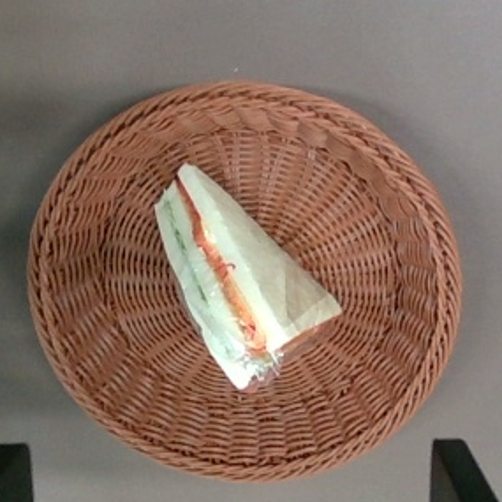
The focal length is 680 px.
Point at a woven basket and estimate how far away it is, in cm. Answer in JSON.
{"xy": [333, 189], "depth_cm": 47.9}
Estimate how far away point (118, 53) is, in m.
0.47
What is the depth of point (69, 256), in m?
0.47
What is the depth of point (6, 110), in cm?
47.8
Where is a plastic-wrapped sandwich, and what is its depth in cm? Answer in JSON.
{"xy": [251, 295], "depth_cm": 40.4}
